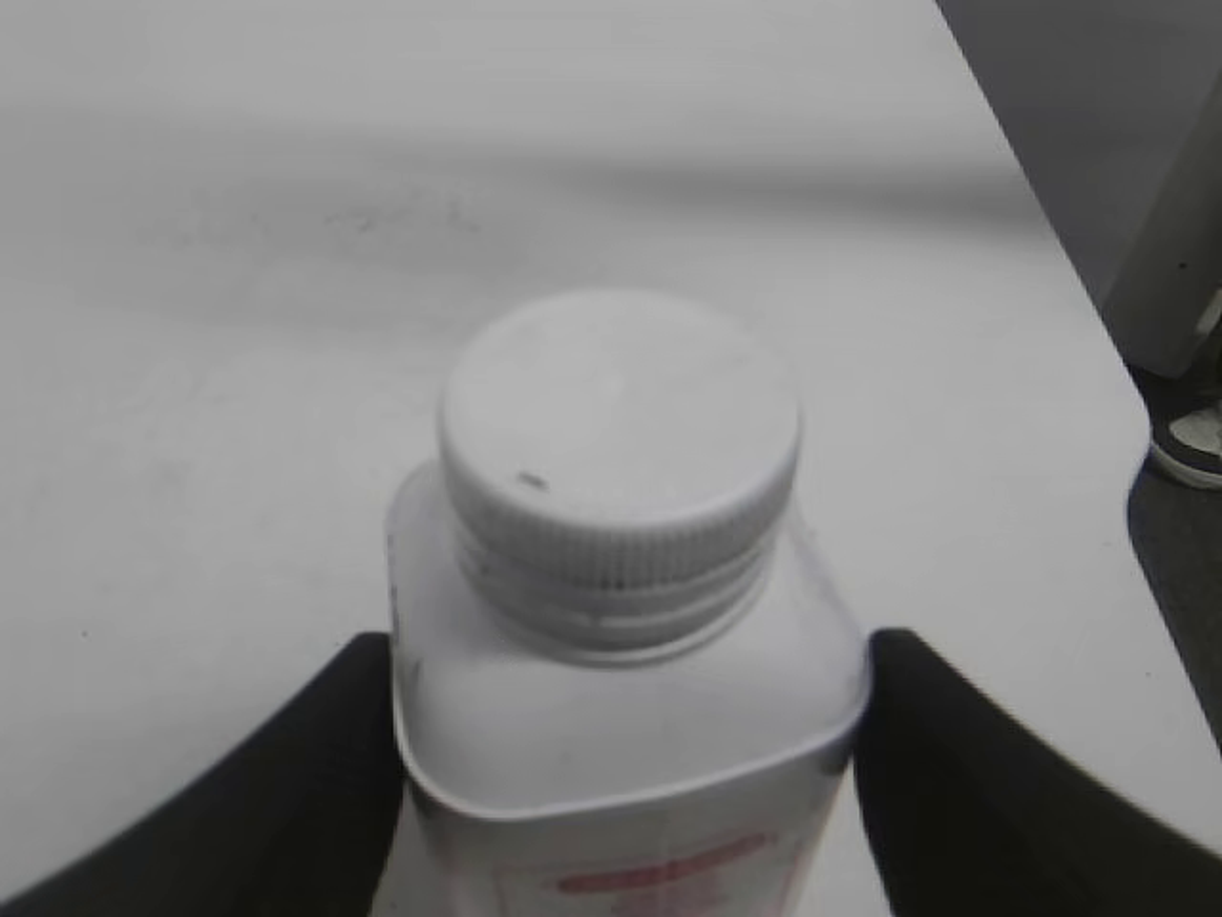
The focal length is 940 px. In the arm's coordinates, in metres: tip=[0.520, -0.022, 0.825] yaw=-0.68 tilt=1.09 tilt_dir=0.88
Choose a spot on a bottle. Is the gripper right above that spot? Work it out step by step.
Bottle: pixel (623, 763)
Where the gripper would land: (632, 704)
Gap right in the image ≈ -0.001 m
Gap up in the image ≈ -0.014 m
Image right, in the arm's axes = (cos(yaw), sin(yaw)) = (cos(-0.68), sin(-0.68)) = (0.778, -0.629)
Image up, in the arm's axes = (-sin(yaw), cos(yaw)) = (0.629, 0.778)
Move = gap right × image right + gap up × image up = -0.001 × (0.778, -0.629) + (-0.014) × (0.629, 0.778) = (-0.010, -0.010) m
New position = tip + move = (0.520, -0.022) + (-0.010, -0.010) = (0.510, -0.032) m
Distance to move = √((-0.010)² + (-0.010)²) = 0.014 m
Lined up (within 0.02 m)? 0.014 < 0.02, so yes
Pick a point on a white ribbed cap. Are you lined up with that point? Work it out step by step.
White ribbed cap: pixel (619, 461)
Where the gripper would land: (632, 704)
Gap right in the image ≈ -0.002 m
Gap up in the image ≈ 0.006 m
Image right, in the arm's axes = (cos(yaw), sin(yaw)) = (cos(-0.68), sin(-0.68)) = (0.778, -0.629)
Image up, in the arm's axes = (-sin(yaw), cos(yaw)) = (0.629, 0.778)
Move = gap right × image right + gap up × image up = -0.002 × (0.778, -0.629) + 0.006 × (0.629, 0.778) = (0.002, 0.006) m
New position = tip + move = (0.520, -0.022) + (0.002, 0.006) = (0.522, -0.016) m
Distance to move = √(0.002² + 0.006²) = 0.006 m
Lined up (within 0.02 m)? 0.006 < 0.02, so yes
